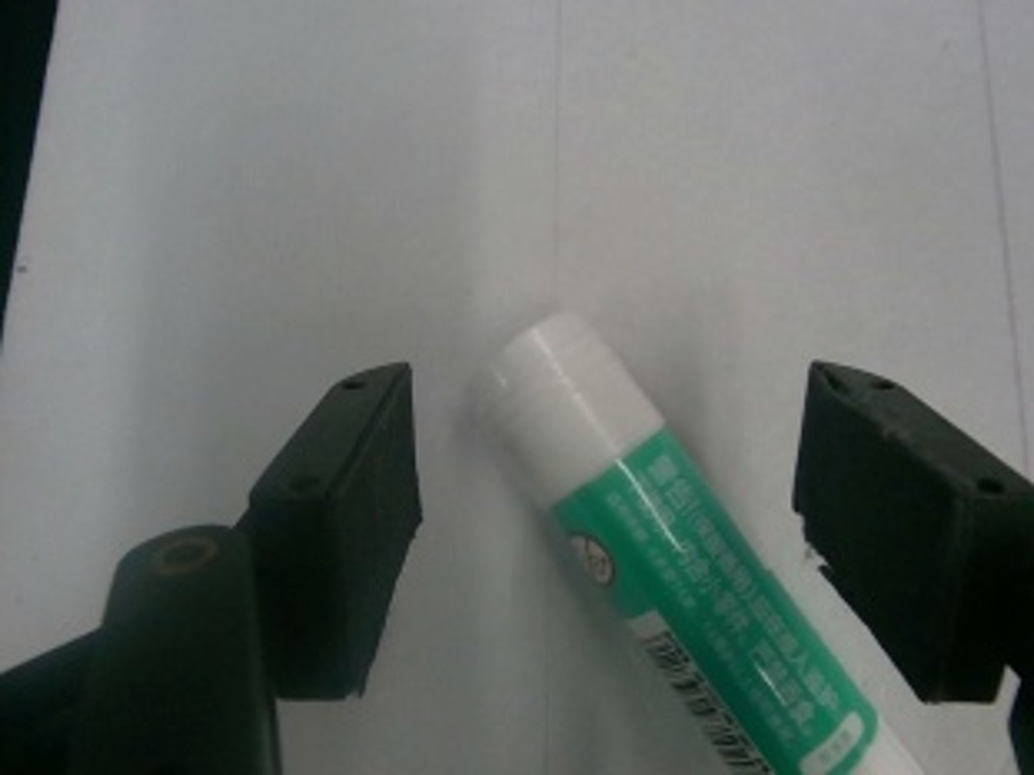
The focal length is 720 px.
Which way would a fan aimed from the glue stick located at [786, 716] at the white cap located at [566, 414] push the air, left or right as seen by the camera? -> Left
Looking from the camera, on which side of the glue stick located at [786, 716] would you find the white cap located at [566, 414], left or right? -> Left
